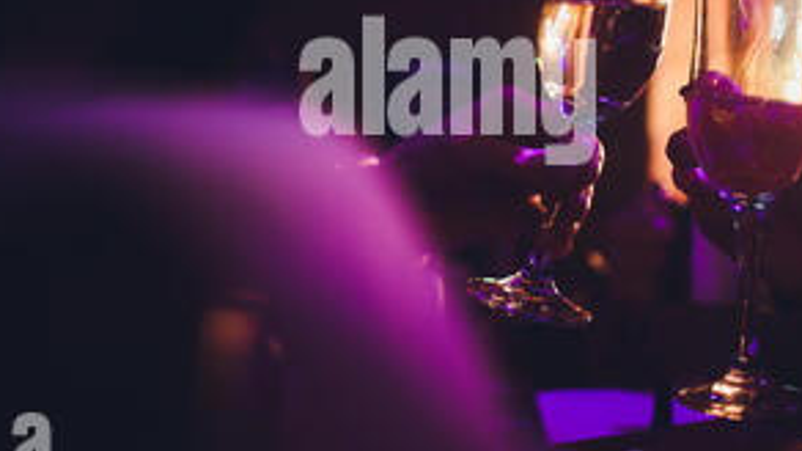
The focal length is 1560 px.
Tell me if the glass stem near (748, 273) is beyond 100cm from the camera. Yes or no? no
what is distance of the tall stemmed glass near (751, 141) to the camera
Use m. 0.644m
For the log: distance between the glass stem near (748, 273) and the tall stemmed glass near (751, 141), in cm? 6.3cm
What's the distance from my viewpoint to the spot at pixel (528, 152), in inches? 27.4in
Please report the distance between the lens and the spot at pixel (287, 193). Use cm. 60.8cm
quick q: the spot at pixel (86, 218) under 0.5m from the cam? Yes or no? no
